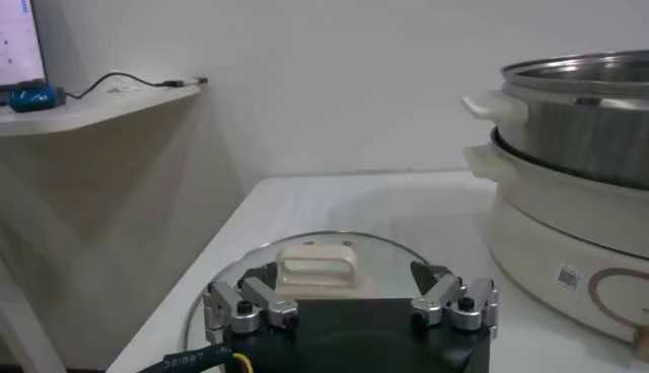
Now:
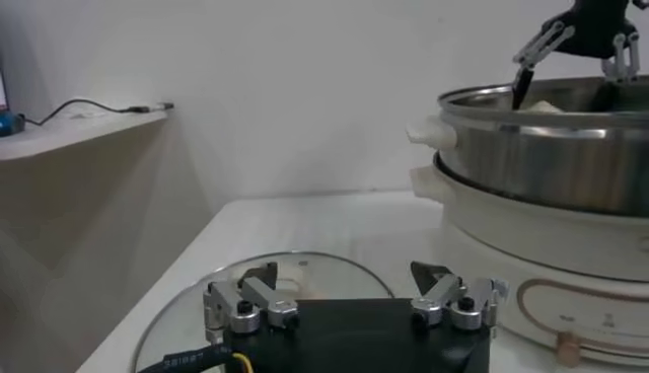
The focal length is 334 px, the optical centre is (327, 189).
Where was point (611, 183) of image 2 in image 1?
out of view
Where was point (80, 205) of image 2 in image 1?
[116, 180]
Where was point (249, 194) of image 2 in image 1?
[283, 171]
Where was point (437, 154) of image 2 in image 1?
[495, 131]
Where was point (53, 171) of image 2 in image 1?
[90, 146]
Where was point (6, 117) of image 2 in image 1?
[49, 90]
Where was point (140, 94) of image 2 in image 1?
[176, 67]
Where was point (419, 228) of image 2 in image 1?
[462, 210]
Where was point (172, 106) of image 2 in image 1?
[206, 81]
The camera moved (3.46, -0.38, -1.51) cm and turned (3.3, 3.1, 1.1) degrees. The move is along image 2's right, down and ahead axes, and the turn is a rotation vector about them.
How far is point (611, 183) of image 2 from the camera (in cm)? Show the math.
Match in image 1: out of view, so can't triangulate
Depth by eye ~ 23.2 cm
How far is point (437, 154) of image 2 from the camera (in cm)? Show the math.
Match in image 1: (495, 131)
Lens distortion: small
Corrected for the turn = (495, 131) rotated by (-3.3, -3.1, -1.1) degrees = (471, 149)
Parallax in x = 471 - 437 = 34 px
Pixels from centre = 471 - 327 = 144 px
Depth = (focal length * move right - pixels from centre * move ahead) / parallax = (334 * 3.46 - 144 * (-1.51)) / 34 = (1155.64 - (-217.44)) / 34 = 1373.08 / 34 = 40.4 cm
